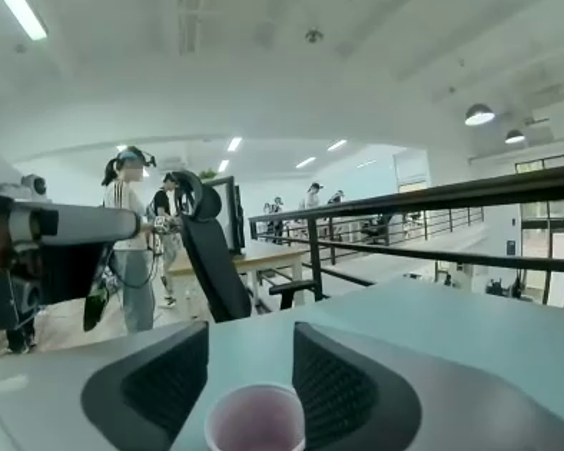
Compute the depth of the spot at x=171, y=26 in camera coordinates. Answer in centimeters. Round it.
187 centimeters
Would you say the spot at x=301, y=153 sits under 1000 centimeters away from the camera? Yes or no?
yes
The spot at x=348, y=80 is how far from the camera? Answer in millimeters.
3409 millimeters
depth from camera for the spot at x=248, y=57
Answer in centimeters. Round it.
272 centimeters
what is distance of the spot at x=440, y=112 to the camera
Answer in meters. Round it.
4.47 meters
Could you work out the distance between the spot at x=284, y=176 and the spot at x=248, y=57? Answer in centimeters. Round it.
310 centimeters
